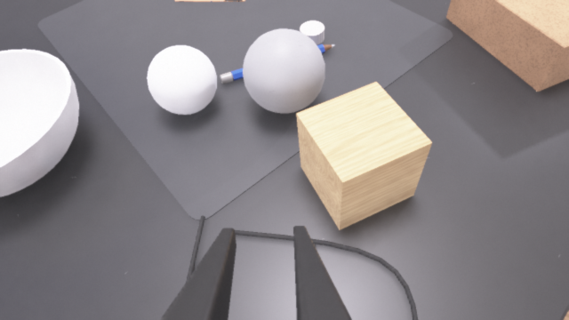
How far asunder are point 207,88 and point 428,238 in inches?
7.90

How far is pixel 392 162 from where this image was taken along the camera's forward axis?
226mm

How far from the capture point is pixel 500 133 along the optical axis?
30.3 centimetres

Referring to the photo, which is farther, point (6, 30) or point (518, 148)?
point (6, 30)

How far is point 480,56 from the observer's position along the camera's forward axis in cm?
35.7

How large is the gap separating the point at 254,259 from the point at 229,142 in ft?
0.341

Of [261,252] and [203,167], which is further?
[203,167]

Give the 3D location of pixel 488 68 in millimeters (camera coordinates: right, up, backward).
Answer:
(182, 81, -346)

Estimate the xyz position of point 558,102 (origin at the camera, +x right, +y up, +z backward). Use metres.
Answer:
(0.224, 0.047, -0.316)

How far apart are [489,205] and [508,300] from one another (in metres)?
0.065

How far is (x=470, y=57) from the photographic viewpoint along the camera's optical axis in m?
0.357

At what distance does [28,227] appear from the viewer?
289 millimetres

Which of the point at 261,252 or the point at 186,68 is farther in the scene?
the point at 186,68

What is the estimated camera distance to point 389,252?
254mm

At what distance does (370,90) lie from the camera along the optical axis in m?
0.259

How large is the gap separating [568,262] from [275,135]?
8.54 inches

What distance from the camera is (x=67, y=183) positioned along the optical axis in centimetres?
31.0
